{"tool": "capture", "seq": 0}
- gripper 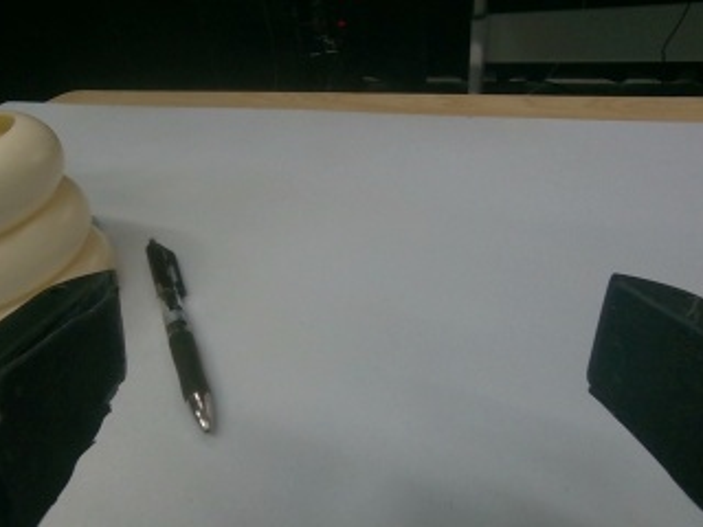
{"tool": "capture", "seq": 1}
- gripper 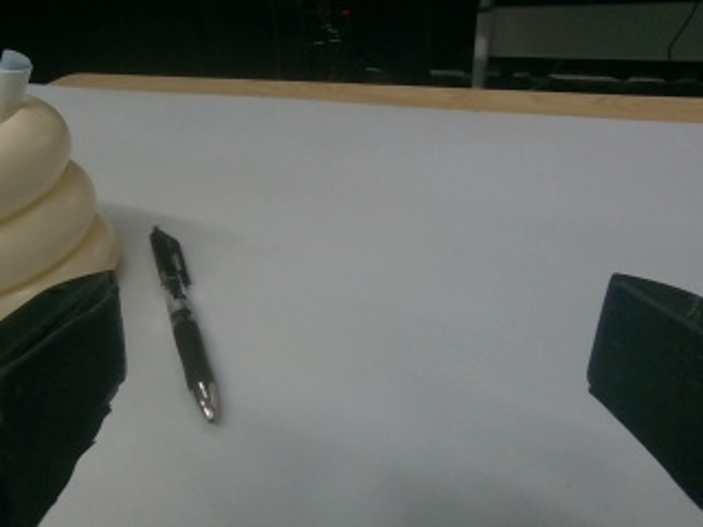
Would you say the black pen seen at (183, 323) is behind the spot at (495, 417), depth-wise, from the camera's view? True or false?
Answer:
true
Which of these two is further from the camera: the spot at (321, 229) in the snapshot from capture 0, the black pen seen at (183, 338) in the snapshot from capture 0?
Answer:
spot at (321, 229) in the snapshot from capture 0
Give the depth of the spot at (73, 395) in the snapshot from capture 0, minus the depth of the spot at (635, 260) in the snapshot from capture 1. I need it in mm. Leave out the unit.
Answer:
-174
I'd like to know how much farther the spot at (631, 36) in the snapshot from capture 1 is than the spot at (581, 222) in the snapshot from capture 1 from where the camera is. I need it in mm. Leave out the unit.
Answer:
1196
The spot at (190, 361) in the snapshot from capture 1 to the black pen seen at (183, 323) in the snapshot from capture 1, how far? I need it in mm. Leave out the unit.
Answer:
22
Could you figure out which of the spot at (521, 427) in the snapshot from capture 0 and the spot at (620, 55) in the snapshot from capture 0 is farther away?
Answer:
spot at (620, 55) in the snapshot from capture 0
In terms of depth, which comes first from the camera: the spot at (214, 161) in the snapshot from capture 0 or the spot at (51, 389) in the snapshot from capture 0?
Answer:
spot at (51, 389) in the snapshot from capture 0
